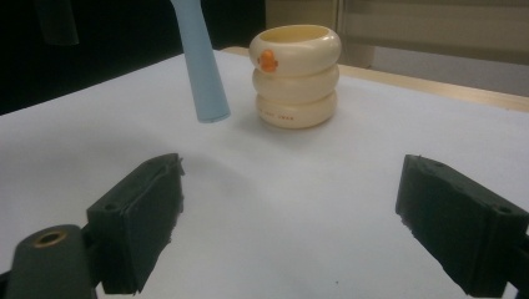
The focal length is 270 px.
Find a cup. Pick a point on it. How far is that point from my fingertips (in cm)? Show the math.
Where the fingertips would meet: at (285, 165), depth: about 11.2 cm
Cup: at (297, 75), depth: about 28.2 cm
Ahead = object depth - fingertip depth = 28.2 - 11.2 = 17.0 cm
Right of the fingertips: about 2.6 cm
Down from the fingertips: about -8.4 cm
Total distance = sqrt(ahead^2 + right^2 + down^2) = sqrt(17.0^2 + 2.6^2 + (-8.4)^2) = 19.1 cm
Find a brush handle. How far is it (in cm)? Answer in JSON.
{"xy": [201, 61], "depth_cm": 22.8}
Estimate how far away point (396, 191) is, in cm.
23.3
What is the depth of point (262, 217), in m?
0.224
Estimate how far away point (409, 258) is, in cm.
18.3
